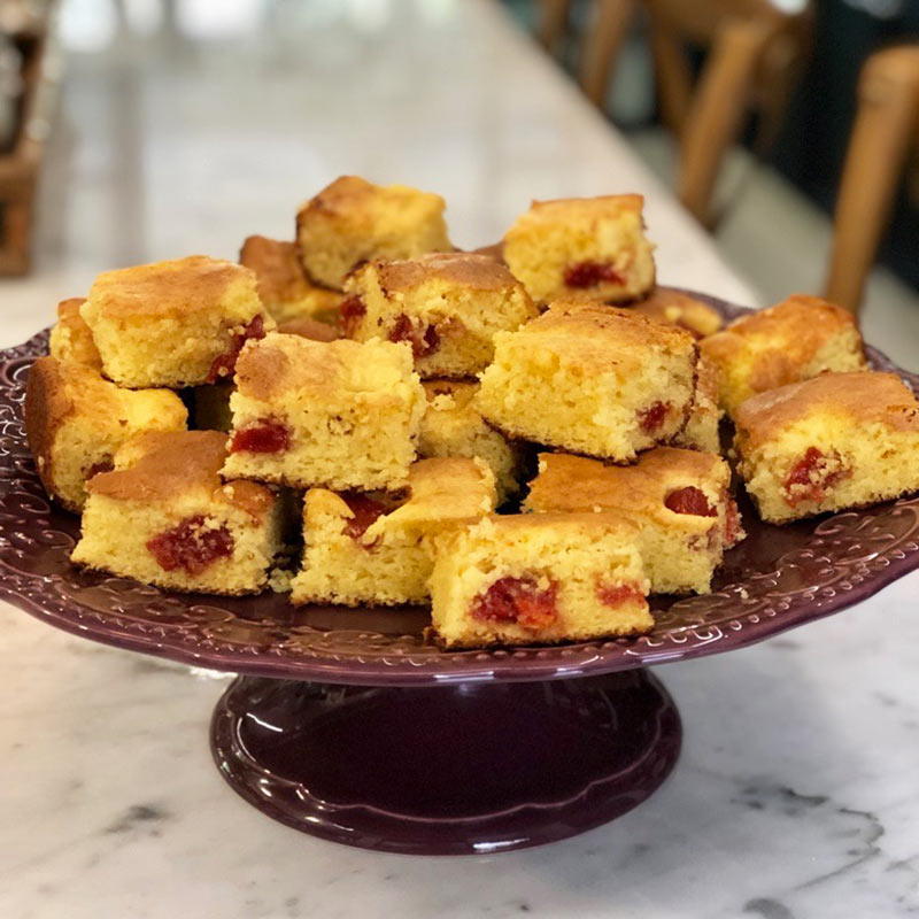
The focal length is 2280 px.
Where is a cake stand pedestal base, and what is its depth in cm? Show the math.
Location: (446, 759)
Edges: (218, 759), (677, 756)
Apparent span = √((677 - 218)² + (759 - 756)²) = 459 px
True span ≈ 13.7 cm
Distance from the camera = focal length · true span / apparent span = 2280 · 13.7 / 459 = 68.1 cm
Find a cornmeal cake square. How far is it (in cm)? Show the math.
Location: (592, 381)
Edges: (481, 381), (693, 379)
Apparent span = √((693 - 481)² + (381 - 379)²) = 212 px
True span ≈ 6.1 cm
Distance from the camera = focal length · true span / apparent span = 2280 · 6.1 / 212 = 65.6 cm
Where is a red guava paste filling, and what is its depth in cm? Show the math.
Location: (191, 546)
Edges: (151, 553), (232, 539)
Apparent span = √((232 - 151)² + (553 - 539)²) = 82 px
True span ≈ 2.3 cm
Distance from the camera = focal length · true span / apparent span = 2280 · 2.3 / 82 = 64.0 cm
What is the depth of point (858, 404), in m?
0.68
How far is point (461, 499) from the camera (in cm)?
62.3
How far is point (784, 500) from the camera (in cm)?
66.7
